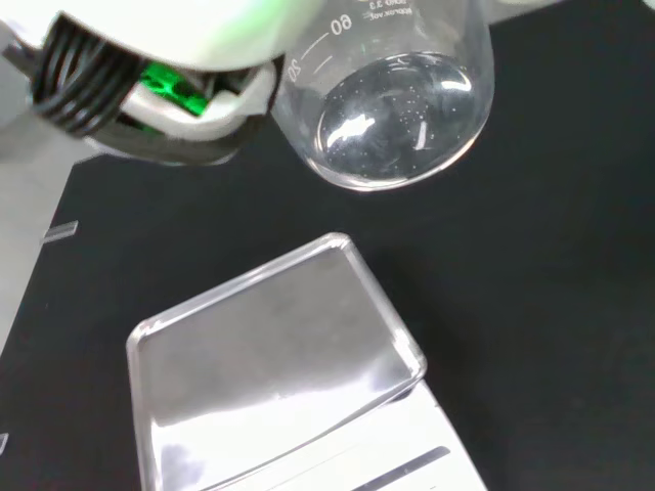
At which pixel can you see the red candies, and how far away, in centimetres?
No red candies in view, so I can't say.
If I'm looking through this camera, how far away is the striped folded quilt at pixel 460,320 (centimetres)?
This photo doesn't show any striped folded quilt.
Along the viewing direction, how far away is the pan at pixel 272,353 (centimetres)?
42.4 cm.
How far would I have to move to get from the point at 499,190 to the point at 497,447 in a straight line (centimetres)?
21.0 cm.
